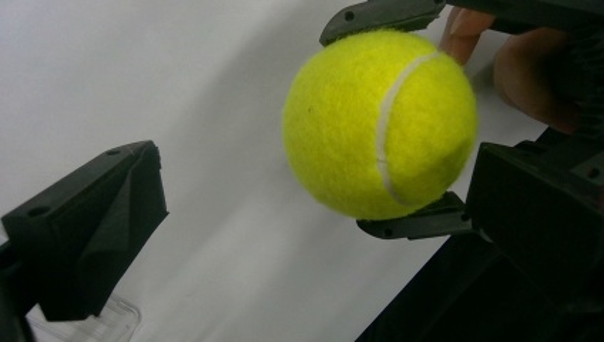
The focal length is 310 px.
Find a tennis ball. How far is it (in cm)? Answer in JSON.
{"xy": [381, 120], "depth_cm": 8.8}
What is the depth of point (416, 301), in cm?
25.7
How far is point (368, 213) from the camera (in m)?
0.101
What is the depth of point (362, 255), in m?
0.208
